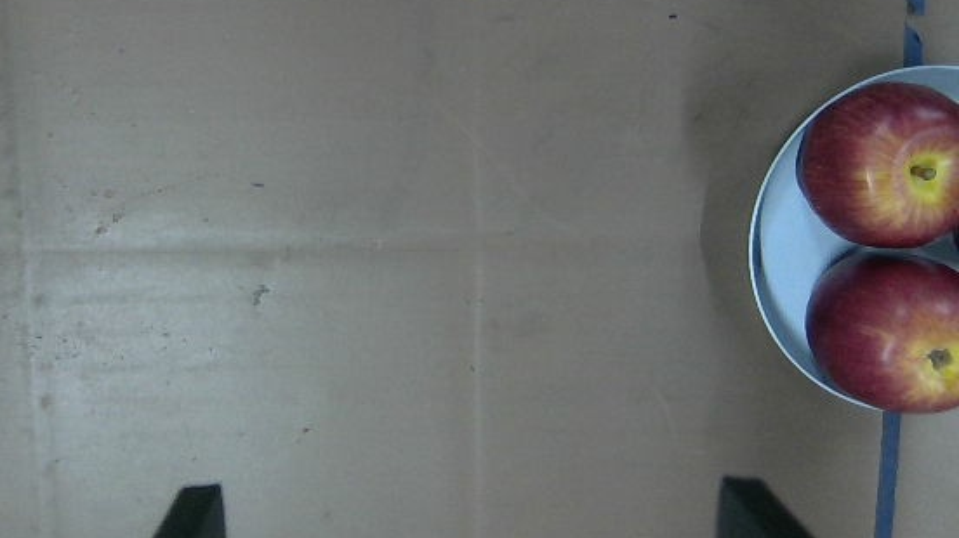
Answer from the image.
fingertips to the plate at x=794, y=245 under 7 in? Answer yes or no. No.
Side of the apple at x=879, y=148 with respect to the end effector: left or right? I'm going with right.
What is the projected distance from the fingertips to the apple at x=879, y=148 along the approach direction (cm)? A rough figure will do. 21 cm more.
